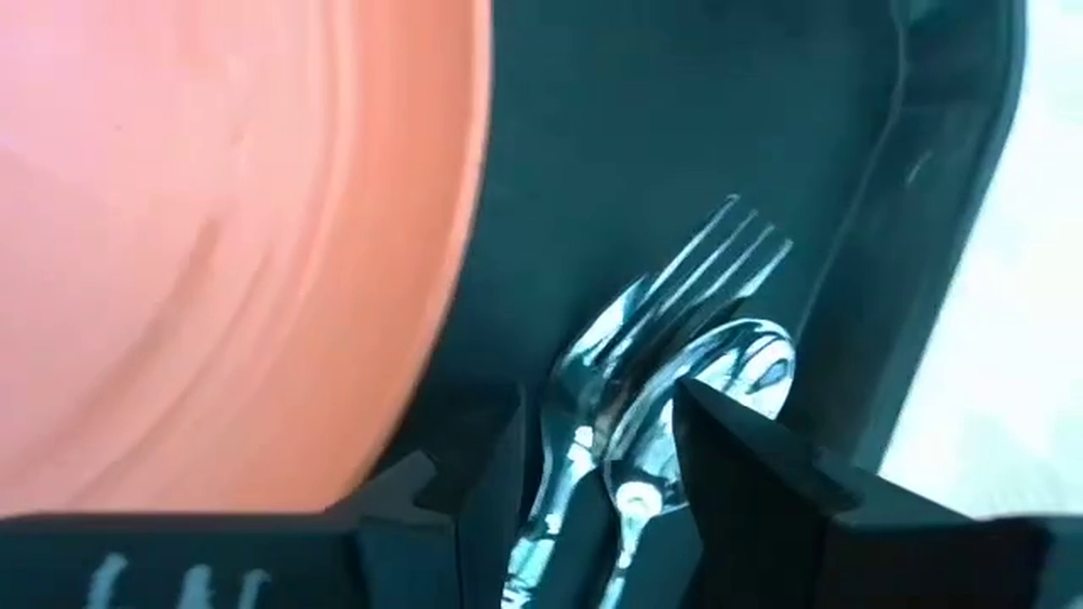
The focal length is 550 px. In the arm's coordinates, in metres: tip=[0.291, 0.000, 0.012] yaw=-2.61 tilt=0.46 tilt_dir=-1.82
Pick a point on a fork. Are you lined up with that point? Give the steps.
Fork: pixel (694, 279)
Spot straight below the gripper: (570, 387)
Error right in the picture: about 0.034 m
Error up in the picture: about 0.024 m
Picture right, in the arm's axes = (cos(yaw), sin(yaw)) = (cos(-2.61), sin(-2.61)) = (-0.862, -0.507)
Picture up, in the arm's axes = (-sin(yaw), cos(yaw)) = (0.507, -0.862)
Move = error right * picture right + error up * picture up = 0.034 * (-0.862, -0.507) + 0.024 * (0.507, -0.862) = (-0.017, -0.038) m
Target = tip + move = (0.291, 0.000) + (-0.017, -0.038) = (0.274, -0.038) m
Length of the move = sqrt((-0.017)^2 + (-0.038)^2) = 0.042 m
Lined up (within 0.02 m)? 0.042 >= 0.02, so no
